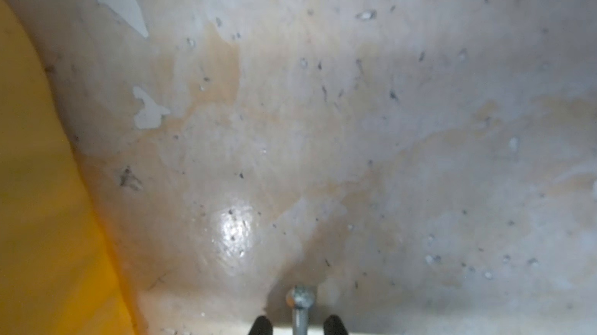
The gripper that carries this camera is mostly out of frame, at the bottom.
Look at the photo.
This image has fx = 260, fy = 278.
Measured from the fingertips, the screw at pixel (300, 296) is 1.6 cm away.
